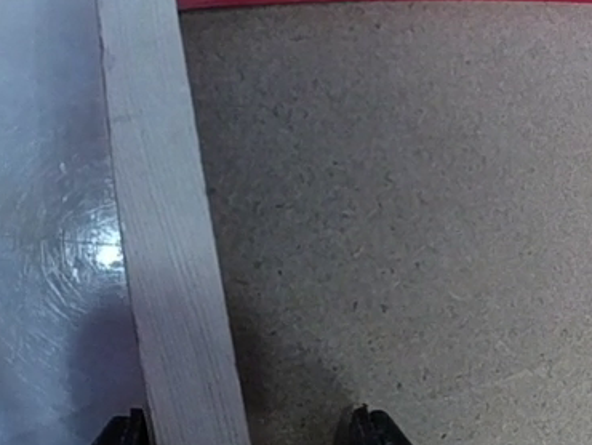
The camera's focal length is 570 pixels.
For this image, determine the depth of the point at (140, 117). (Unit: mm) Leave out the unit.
112

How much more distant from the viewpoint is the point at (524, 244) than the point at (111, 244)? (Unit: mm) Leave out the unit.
26

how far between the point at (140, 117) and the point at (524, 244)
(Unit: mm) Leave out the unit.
95

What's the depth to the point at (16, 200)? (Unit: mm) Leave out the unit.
103

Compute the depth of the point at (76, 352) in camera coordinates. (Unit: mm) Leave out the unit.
102

